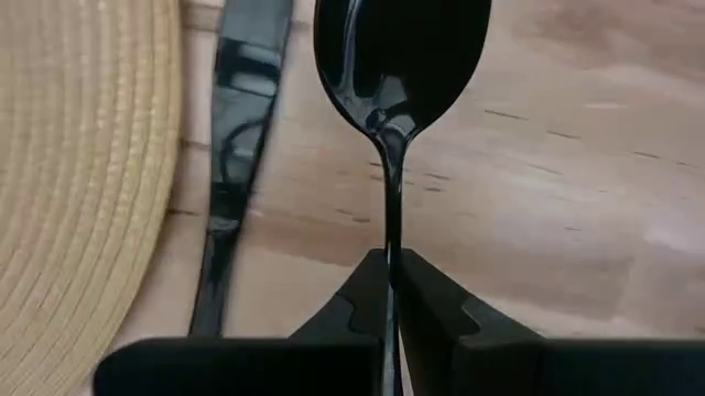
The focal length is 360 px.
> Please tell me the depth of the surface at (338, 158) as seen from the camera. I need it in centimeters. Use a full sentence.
The distance from the camera to the surface at (338, 158) is 12.6 cm.
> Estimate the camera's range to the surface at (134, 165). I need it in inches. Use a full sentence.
The surface at (134, 165) appears at a camera distance of 4.6 in.
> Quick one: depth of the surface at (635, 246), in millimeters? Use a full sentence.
Looking through the camera, the surface at (635, 246) is about 142 mm away.
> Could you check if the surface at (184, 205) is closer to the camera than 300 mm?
yep
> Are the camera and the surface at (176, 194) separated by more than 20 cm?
nope
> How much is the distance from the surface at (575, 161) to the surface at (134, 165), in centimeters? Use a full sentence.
distance from the surface at (575, 161) to the surface at (134, 165) is roughly 15.7 cm
